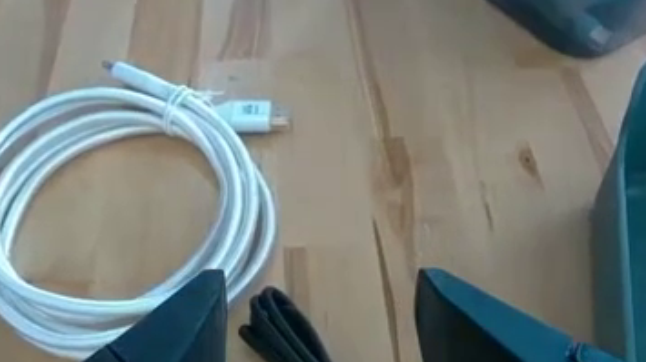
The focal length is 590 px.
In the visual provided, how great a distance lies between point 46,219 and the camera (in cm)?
27.8

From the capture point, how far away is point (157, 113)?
0.309 metres

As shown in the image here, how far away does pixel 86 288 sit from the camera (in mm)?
258

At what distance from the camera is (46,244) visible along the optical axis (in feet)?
0.885

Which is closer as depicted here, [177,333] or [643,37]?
[177,333]

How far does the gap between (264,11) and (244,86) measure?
0.222ft

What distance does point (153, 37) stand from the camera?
1.182 ft

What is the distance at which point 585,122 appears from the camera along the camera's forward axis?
329 mm

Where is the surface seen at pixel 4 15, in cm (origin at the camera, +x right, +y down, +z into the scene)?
(-20.5, -10.7, 36.9)

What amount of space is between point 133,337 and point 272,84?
273mm

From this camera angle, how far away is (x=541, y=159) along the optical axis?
1.027 feet

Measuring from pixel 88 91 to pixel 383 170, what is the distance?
0.525ft

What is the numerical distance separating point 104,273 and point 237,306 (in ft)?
0.209

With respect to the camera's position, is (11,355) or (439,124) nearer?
(11,355)

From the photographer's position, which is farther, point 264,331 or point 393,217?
point 393,217

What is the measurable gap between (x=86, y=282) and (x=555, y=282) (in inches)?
8.29

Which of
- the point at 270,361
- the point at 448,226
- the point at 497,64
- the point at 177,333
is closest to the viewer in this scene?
the point at 177,333

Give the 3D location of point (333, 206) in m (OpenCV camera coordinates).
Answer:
(0.005, 0.013, 0.290)

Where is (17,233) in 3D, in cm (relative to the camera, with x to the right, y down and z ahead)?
(-14.7, 2.5, 27.2)

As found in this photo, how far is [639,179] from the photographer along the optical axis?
29.5 cm

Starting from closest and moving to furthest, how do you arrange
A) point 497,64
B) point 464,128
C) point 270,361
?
point 270,361 < point 464,128 < point 497,64

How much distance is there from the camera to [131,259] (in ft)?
0.876

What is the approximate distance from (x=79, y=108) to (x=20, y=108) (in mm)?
36
